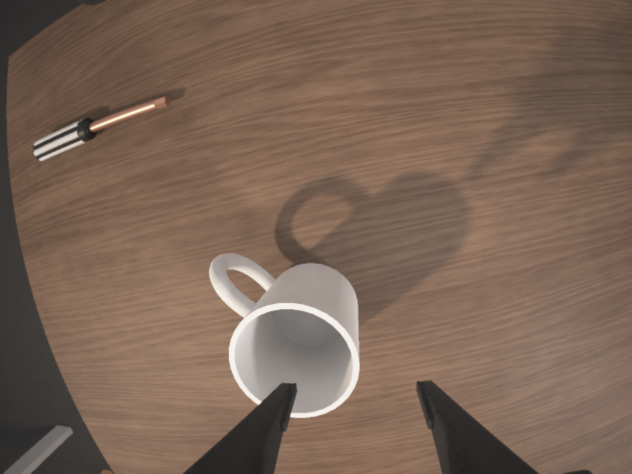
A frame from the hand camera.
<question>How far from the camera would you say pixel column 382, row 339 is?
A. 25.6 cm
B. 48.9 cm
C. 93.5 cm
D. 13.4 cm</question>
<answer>A. 25.6 cm</answer>
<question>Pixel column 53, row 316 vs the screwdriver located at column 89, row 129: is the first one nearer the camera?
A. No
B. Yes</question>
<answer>A. No</answer>
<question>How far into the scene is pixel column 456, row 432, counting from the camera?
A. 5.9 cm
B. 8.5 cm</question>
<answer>B. 8.5 cm</answer>
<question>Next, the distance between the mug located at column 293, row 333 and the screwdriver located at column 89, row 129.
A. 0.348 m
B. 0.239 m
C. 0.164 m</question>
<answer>B. 0.239 m</answer>
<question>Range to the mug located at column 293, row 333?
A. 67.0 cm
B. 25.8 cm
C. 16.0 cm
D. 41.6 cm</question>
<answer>B. 25.8 cm</answer>
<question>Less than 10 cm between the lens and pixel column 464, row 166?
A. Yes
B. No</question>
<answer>B. No</answer>
